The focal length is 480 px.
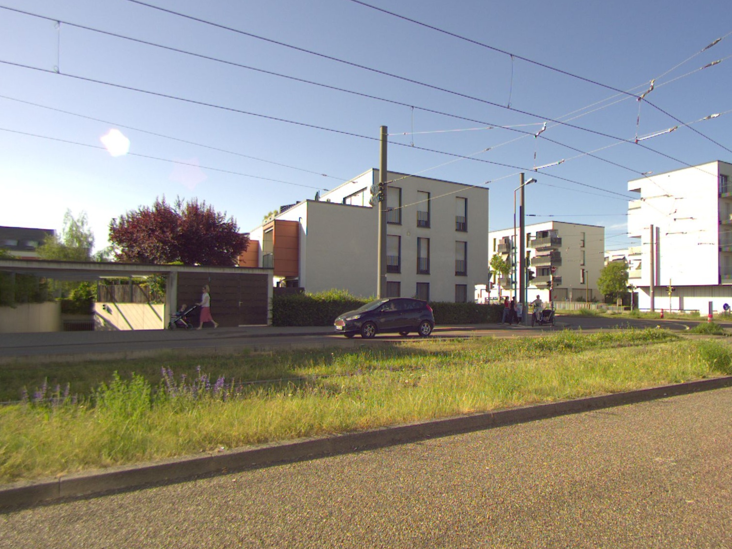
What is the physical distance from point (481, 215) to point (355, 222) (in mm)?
10194

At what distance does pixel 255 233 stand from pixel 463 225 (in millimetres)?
16310

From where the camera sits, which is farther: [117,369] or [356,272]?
[356,272]

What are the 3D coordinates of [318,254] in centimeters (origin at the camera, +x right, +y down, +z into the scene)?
(-266, -110, 2743)

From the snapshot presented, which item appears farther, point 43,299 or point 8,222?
point 8,222

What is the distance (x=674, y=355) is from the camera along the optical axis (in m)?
9.22

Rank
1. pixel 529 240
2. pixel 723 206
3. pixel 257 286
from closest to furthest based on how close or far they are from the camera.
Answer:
pixel 257 286 → pixel 723 206 → pixel 529 240

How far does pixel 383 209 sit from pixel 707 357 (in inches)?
706

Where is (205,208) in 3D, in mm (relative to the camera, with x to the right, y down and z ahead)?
(-9825, -3896, 29900)

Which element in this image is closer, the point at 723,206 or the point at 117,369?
the point at 117,369

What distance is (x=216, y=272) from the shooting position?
70.0 feet

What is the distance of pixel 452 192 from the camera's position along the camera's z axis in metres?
32.3

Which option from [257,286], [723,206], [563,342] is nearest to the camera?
[563,342]

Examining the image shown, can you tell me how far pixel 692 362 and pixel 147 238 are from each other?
27.0 meters

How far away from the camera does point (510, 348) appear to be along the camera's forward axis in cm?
1258

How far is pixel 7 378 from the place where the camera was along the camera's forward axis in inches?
317

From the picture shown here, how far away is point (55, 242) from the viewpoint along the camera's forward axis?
52.4m

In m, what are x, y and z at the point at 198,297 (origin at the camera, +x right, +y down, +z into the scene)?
(-7.19, 0.97, 20.96)

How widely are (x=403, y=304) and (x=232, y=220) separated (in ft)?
49.0

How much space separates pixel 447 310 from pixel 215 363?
19058 millimetres

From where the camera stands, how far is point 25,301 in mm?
25925

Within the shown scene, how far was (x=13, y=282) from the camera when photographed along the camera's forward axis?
22.3m

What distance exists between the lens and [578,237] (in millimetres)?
76539
